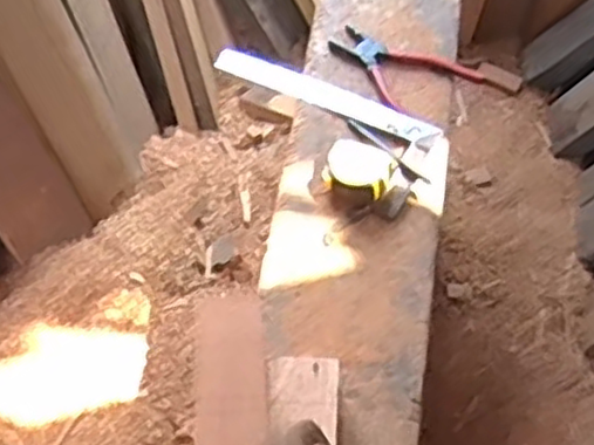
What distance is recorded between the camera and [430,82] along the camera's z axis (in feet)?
3.23

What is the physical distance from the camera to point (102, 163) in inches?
49.05

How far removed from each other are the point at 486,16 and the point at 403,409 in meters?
1.05

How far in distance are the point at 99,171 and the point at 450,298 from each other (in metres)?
0.65

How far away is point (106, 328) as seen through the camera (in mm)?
1128

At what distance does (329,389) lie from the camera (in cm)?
74.8

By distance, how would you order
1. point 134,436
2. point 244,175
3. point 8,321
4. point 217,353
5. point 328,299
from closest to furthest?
point 217,353 → point 328,299 → point 134,436 → point 8,321 → point 244,175

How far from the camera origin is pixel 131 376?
107.2cm

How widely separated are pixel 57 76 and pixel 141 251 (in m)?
0.26

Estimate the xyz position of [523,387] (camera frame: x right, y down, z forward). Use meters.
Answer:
(0.389, 0.283, 1.423)

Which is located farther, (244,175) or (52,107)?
(244,175)

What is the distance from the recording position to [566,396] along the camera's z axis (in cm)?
140.2

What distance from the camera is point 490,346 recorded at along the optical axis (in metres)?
1.45

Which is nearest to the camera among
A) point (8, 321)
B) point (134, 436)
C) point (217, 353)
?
point (217, 353)

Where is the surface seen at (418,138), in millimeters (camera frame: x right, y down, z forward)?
(137, -94, 931)

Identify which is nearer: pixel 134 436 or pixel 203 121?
pixel 134 436

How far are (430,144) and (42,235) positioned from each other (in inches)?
22.92

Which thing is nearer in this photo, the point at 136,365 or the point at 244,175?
the point at 136,365

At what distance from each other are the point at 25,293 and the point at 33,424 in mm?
189

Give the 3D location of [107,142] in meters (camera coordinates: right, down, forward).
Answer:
(-0.281, -0.119, 1.250)

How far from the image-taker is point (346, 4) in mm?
1054

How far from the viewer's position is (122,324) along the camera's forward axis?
3.722 ft

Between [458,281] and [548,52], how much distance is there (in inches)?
19.24
